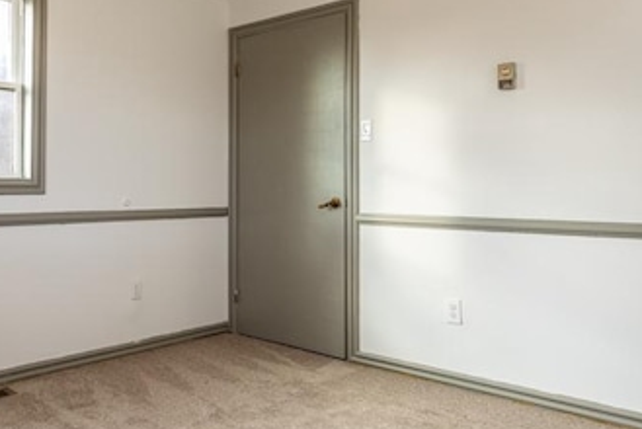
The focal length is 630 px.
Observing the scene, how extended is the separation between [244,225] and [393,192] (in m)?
1.21

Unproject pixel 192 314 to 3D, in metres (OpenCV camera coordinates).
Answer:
(-0.88, 0.68, 4.17)

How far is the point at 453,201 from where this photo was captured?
337 centimetres

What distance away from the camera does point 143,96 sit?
3846 mm

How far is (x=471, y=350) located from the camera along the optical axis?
3.33 metres

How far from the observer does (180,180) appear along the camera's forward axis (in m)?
4.09

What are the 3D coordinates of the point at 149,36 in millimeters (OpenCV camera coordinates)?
(-1087, -1124, 3879)

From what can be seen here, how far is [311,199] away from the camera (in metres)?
3.97

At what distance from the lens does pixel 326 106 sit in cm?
387

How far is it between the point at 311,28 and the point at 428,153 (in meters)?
1.15

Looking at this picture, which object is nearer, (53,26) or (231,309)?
(53,26)

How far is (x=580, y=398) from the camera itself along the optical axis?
9.84 ft

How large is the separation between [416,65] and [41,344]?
2554 mm

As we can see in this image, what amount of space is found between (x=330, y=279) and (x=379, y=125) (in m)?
0.98

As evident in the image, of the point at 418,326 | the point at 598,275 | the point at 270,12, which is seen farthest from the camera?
the point at 270,12

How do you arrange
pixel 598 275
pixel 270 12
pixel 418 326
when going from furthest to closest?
pixel 270 12
pixel 418 326
pixel 598 275

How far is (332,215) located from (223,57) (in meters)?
1.44

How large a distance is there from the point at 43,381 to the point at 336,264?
178 centimetres

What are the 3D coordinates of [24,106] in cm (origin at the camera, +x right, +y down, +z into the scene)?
(-161, -59, 326)

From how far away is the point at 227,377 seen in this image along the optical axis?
11.1 feet

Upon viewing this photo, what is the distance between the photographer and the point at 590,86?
2973mm

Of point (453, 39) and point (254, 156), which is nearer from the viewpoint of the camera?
point (453, 39)

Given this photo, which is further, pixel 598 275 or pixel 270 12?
pixel 270 12
